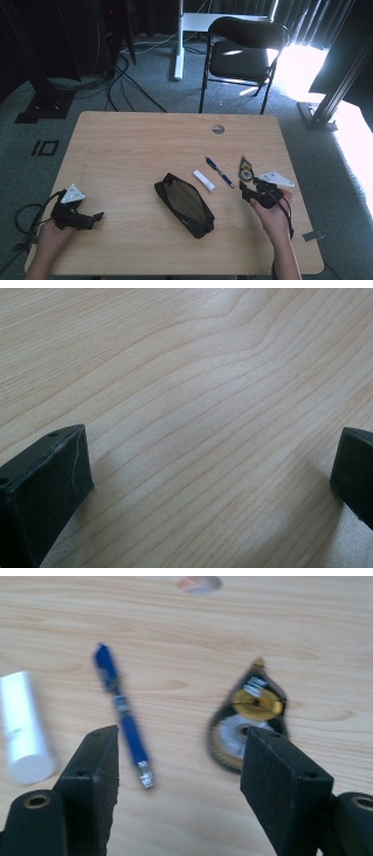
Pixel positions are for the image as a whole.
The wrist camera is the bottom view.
From the image, the width of the white tube located at (24,728) is estimated at 2.2 centimeters.
